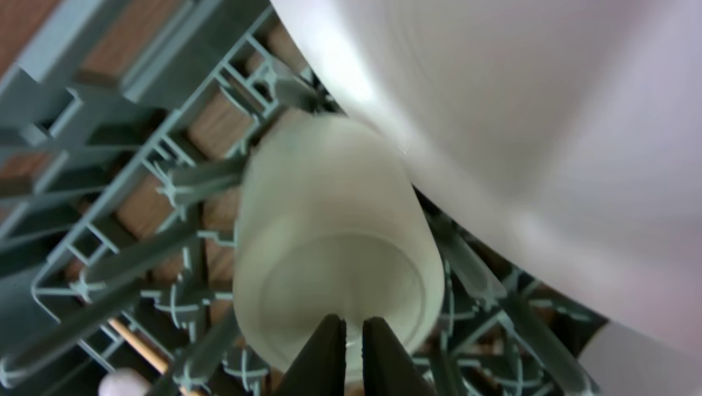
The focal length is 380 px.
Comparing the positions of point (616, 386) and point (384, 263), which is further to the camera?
point (616, 386)

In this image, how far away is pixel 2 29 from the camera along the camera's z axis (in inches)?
8.76

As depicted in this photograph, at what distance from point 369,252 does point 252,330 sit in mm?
39

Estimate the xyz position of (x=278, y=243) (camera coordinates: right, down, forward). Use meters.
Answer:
(-0.020, 0.012, 0.104)

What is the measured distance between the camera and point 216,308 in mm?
236

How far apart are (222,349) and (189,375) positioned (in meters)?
0.019

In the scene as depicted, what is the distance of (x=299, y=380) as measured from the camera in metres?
0.062

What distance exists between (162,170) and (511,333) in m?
0.215

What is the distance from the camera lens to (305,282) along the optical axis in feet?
0.346

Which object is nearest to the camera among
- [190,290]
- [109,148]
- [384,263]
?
[384,263]

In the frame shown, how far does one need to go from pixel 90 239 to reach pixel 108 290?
0.098m

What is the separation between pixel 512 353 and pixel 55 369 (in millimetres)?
258

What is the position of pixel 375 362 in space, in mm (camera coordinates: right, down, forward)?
(4, 30, 70)

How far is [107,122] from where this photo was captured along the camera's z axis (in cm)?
17.7

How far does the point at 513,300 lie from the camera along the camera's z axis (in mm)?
204

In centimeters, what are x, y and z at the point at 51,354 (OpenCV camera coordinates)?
(-13.0, 6.8, 16.4)

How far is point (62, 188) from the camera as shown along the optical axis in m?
0.181

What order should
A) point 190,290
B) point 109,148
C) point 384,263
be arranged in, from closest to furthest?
point 384,263
point 109,148
point 190,290

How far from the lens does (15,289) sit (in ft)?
0.696

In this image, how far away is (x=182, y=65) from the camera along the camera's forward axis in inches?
6.74

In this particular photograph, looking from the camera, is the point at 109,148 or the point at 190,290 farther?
the point at 190,290

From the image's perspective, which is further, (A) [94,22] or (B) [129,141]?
(B) [129,141]

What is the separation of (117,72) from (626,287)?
20.2 cm
